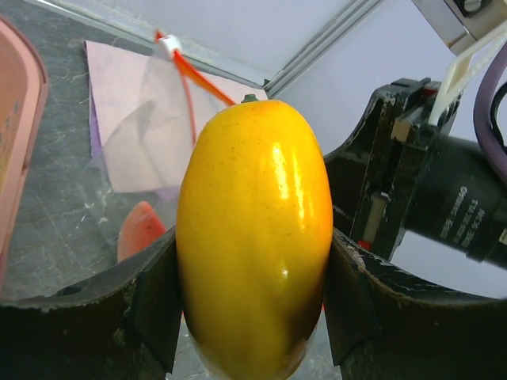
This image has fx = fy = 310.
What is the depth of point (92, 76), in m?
0.456
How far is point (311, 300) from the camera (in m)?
0.100
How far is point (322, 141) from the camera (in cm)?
78.1
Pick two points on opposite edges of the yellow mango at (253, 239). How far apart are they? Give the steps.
Actual size ≈ 5.2 cm
Edges: (176, 239), (330, 239)
Size in the image = 330 - 176 = 154 px
